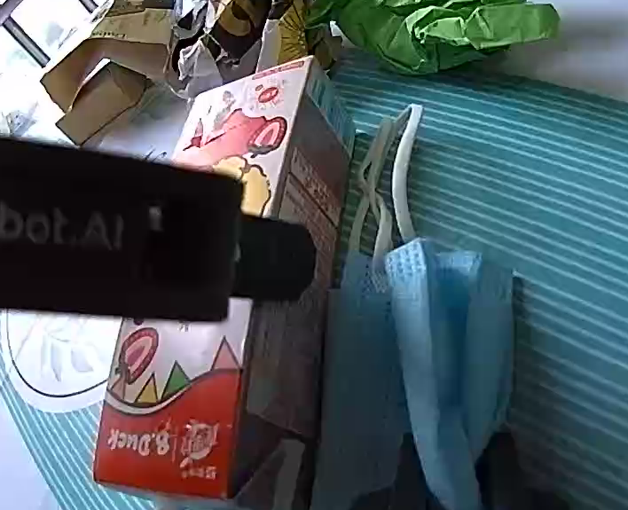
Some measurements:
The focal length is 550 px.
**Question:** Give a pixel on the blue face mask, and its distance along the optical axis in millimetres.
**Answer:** (444, 370), 111 millimetres

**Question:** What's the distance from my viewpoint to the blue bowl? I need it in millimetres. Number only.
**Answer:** blue bowl not visible

